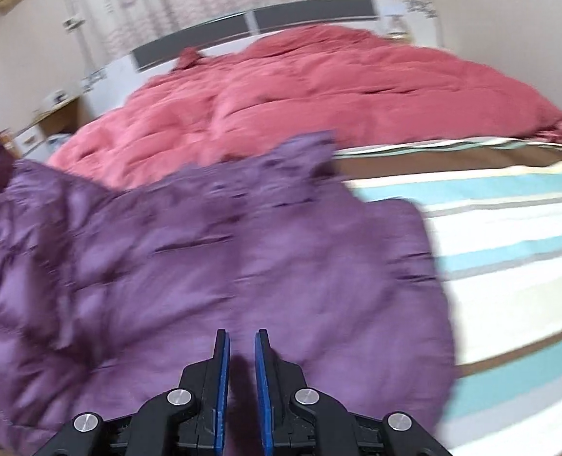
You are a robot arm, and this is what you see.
Question: With point (248, 339) as zero, what's the depth of point (275, 259)?
Answer: 4.5 cm.

Question: How far does point (64, 437) lie from the point of view of this shot?
Answer: 4.4 cm.

Question: What is the distance between the camera and point (451, 391)?
Answer: 12.6 cm.

Question: What's the z-distance of point (99, 106) from the camera?
Answer: 205.8 cm.

Question: Tell me how far into the scene point (279, 47) sits, measured from the camera.
Answer: 159.6 cm.

Question: What is the distance between the camera and point (227, 34)?
Answer: 185.4 cm.

